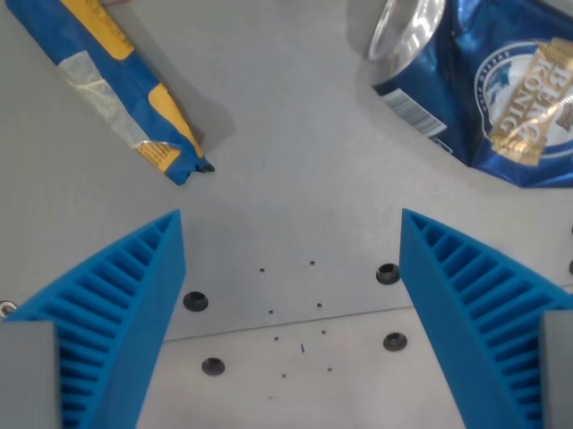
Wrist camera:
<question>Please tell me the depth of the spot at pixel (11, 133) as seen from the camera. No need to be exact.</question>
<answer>That's 34 cm.</answer>
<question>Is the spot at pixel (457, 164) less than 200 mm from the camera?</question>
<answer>no</answer>
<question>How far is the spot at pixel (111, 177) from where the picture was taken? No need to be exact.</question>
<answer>The depth is 35 cm.</answer>
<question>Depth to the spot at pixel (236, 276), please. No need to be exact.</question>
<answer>Roughly 39 cm.</answer>
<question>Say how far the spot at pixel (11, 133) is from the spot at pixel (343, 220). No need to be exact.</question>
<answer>Estimated: 22 cm.</answer>
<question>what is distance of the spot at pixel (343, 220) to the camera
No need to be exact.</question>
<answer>Maybe 37 cm.</answer>
